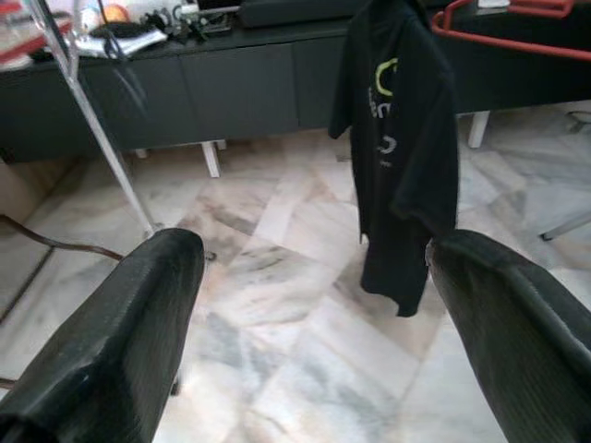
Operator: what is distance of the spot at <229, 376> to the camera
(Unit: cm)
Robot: I'd say 87.5 cm.
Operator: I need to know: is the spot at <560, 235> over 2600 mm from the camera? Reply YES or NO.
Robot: NO.
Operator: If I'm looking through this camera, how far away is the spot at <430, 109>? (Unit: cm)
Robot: Roughly 51.7 cm from the viewpoint.
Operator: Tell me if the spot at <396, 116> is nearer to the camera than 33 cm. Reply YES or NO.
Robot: NO.
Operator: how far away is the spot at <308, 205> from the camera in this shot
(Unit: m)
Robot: Estimated at 1.316 m.
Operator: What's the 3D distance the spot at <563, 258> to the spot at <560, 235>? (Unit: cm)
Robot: Just about 9.5 cm.
